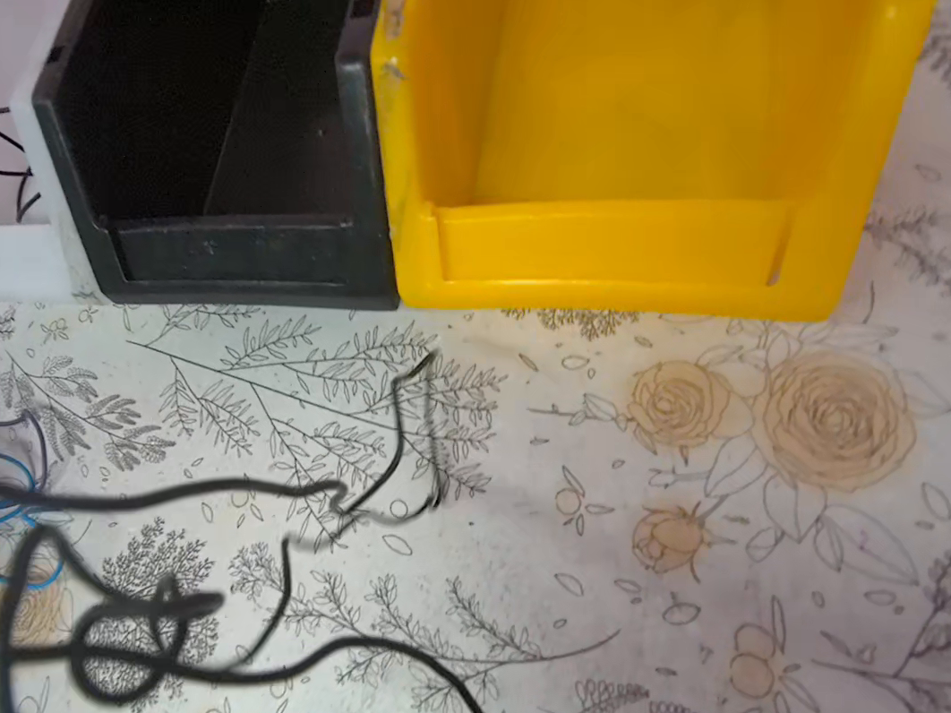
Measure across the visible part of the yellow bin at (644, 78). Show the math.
Physical span ≈ 12.0 cm
Edges: (378, 115), (898, 115)
Apparent span = 898 - 378 = 520 px
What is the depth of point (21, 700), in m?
0.225
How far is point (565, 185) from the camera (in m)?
0.218
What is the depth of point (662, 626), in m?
0.170
